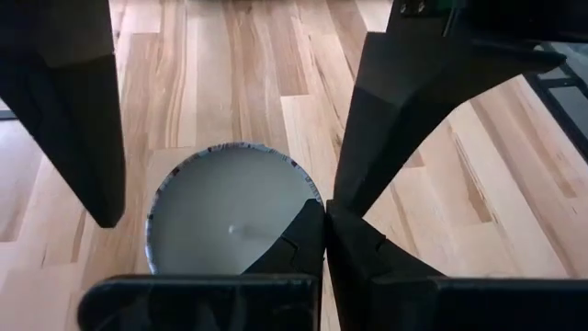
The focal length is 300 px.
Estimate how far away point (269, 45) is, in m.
0.391
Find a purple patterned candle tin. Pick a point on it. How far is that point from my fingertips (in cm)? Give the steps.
Where the fingertips would meet: at (323, 219), depth ≈ 11.0 cm
Purple patterned candle tin: at (231, 196), depth ≈ 10.6 cm
Ahead = object depth - fingertip depth = 10.6 - 11.0 = -0.4 cm
Right of the fingertips ≈ -3.3 cm
Down from the fingertips ≈ -0.9 cm
Straight-line distance = √(ahead² + right² + down²) = √((-0.4)² + (-3.3)² + (-0.9)²) = 3.4 cm
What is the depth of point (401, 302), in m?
0.045
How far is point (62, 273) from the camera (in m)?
0.226
